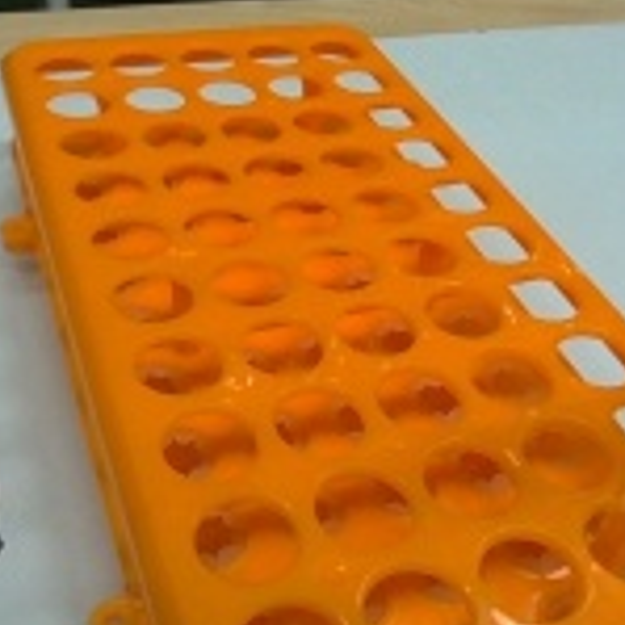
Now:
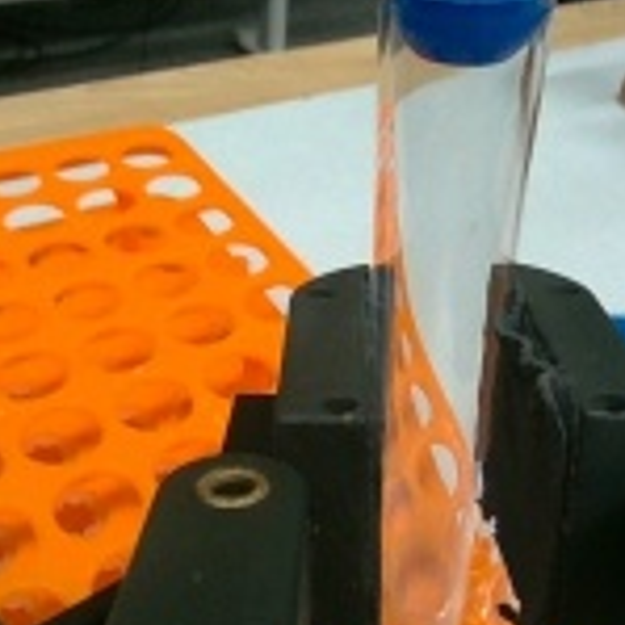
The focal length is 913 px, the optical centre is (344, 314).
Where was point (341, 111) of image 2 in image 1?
[516, 47]
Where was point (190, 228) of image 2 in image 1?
[374, 121]
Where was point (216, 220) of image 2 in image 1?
[397, 118]
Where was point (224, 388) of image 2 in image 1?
[405, 264]
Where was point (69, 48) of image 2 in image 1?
out of view
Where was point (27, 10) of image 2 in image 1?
out of view
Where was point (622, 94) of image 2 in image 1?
out of view
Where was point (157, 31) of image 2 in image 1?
out of view
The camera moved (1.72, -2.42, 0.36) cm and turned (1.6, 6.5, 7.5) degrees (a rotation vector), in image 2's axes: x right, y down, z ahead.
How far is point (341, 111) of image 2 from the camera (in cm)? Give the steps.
Match in image 1: (516, 47)
Lens distortion: small
With the camera's turn undone = (516, 47) rotated by (-1.6, -6.5, -7.5) degrees = (376, 65)
Disparity in y = 65 − 111 = -46 px
Pixels from centre = 65 − 314 = -249 px
Depth = (focal length × move down − pixels from centre × move ahead) ÷ disparity = (913 × (-2.42) − (-249) × 0.36) ÷ (-46) = (-2209.46 − (-89.64)) ÷ (-46) = -2119.82 ÷ (-46) = 46.1 cm
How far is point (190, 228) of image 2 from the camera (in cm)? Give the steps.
Match in image 1: (374, 121)
Lens distortion: small
With the camera's turn undone = (374, 121) rotated by (-1.6, -6.5, -7.5) degrees = (247, 151)
Disparity in y = 151 − 228 = -77 px
Pixels from centre = 151 − 314 = -163 px
Depth = (focal length × move down − pixels from centre × move ahead) ÷ disparity = (913 × (-2.42) − (-163) × 0.36) ÷ (-77) = (-2209.46 − (-58.68)) ÷ (-77) = -2150.78 ÷ (-77) = 27.9 cm
